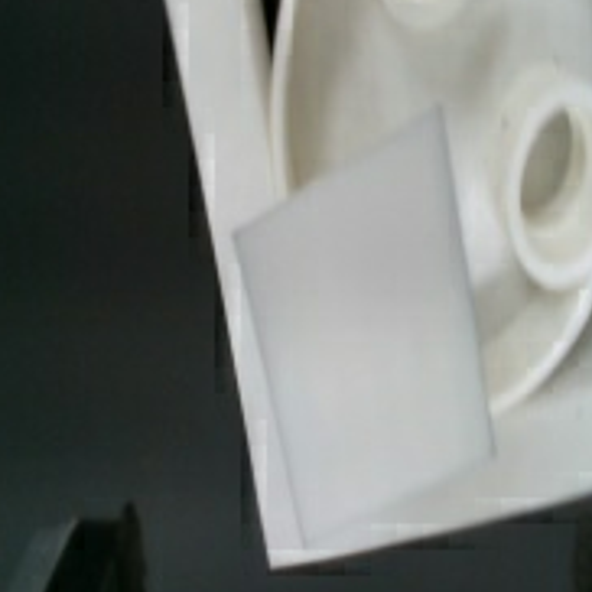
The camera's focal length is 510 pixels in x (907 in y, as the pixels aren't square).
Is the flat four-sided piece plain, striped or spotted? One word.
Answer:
Plain
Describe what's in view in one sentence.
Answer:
A flat, pale four-sided piece lies over a larger white part with a raised hollow ring on it, all against a dark surface.
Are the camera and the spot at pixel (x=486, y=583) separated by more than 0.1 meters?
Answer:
Yes.
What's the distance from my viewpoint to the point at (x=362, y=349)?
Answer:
I'd estimate 0.086 meters.
